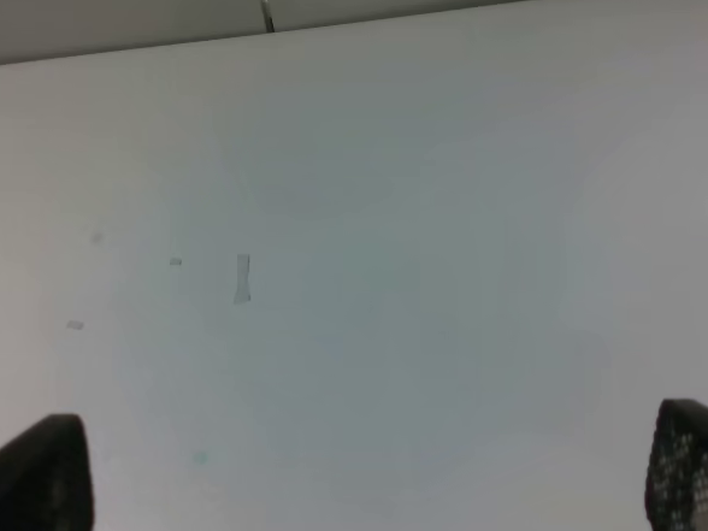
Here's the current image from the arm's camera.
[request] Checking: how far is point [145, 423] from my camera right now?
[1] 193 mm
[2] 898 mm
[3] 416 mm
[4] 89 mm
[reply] 3
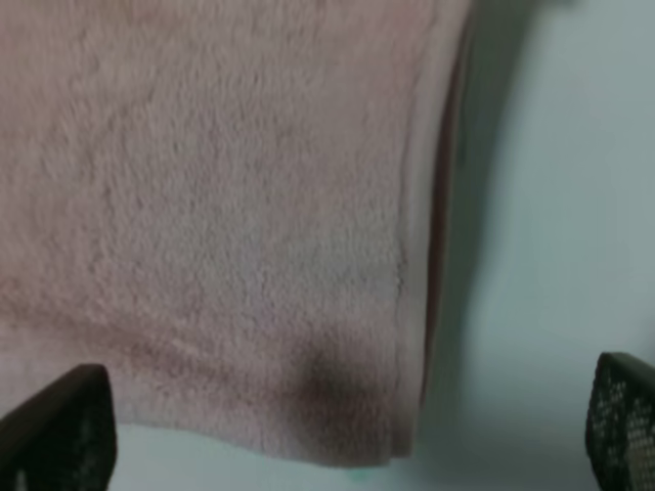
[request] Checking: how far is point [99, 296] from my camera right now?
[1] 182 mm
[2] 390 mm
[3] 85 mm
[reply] 1
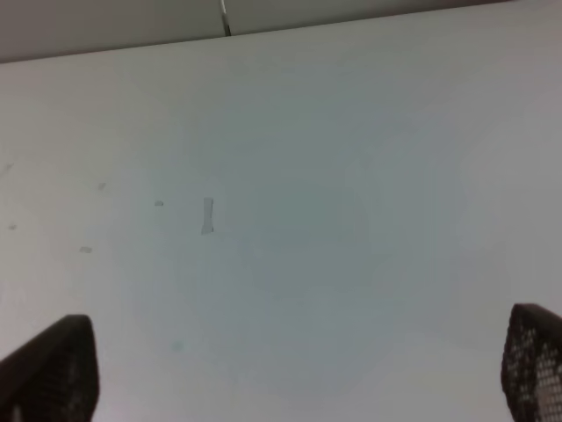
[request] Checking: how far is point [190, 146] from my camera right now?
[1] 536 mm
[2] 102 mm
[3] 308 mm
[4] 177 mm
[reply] 1
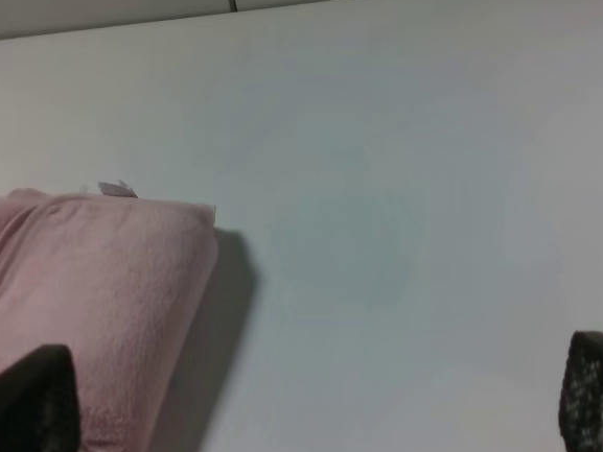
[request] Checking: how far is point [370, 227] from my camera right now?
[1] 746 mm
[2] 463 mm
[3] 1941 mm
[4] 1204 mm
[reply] 2
